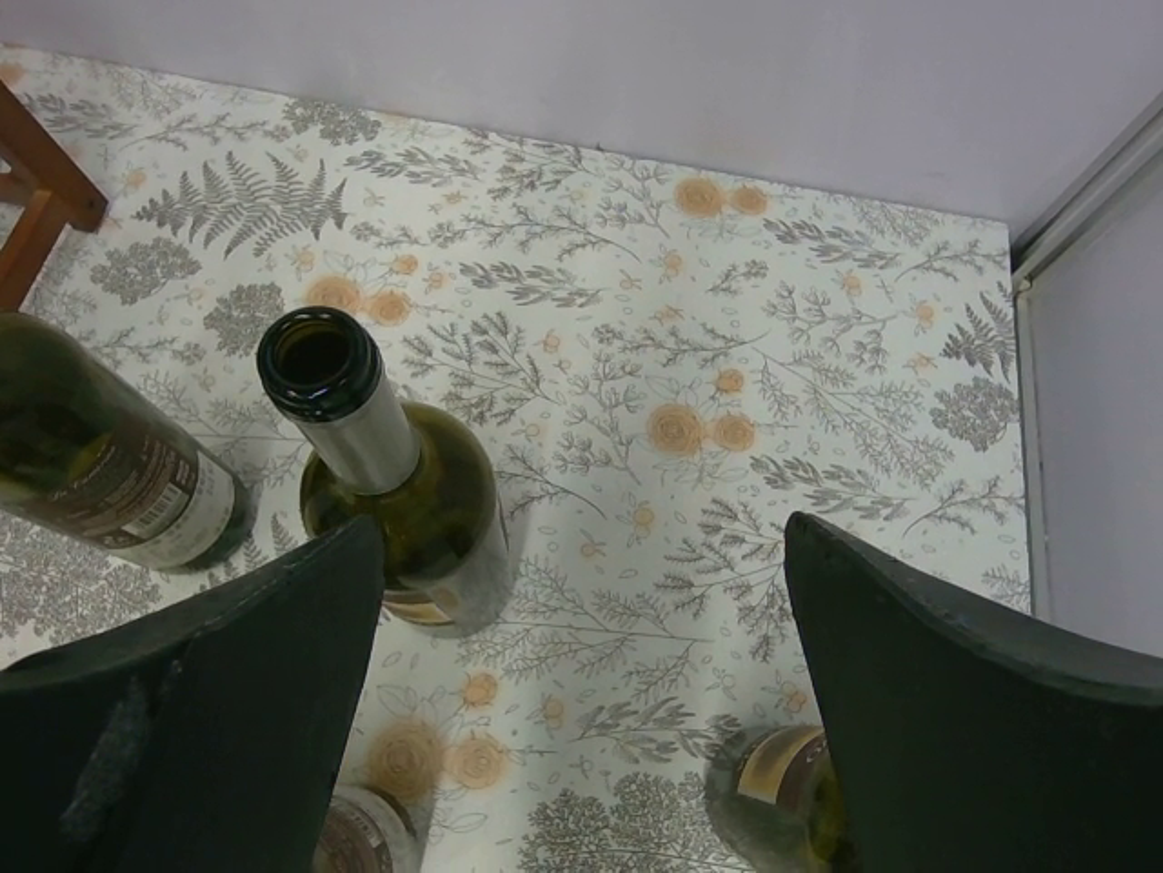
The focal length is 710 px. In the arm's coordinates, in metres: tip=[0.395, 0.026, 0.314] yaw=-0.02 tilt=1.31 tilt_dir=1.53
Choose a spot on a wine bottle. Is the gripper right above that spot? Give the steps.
Wine bottle: pixel (773, 786)
Spot straight below the gripper: (560, 691)
Gap right in the image ≈ 0.085 m
Gap up in the image ≈ -0.050 m
Image right, in the arm's axes = (cos(yaw), sin(yaw)) = (cos(-0.02), sin(-0.02)) = (1.000, -0.020)
Image up, in the arm's axes = (-sin(yaw), cos(yaw)) = (0.020, 1.000)
Move = gap right · image right + gap up · image up = 0.085 · (1.000, -0.020) + (-0.050) · (0.020, 1.000) = (0.084, -0.052) m
Goal = tip + move = (0.395, 0.026) + (0.084, -0.052) = (0.479, -0.026) m
Distance to move = √(0.084² + (-0.052)²) = 0.099 m
Lined up (within 0.02 m)? 0.099 ≥ 0.02, so no
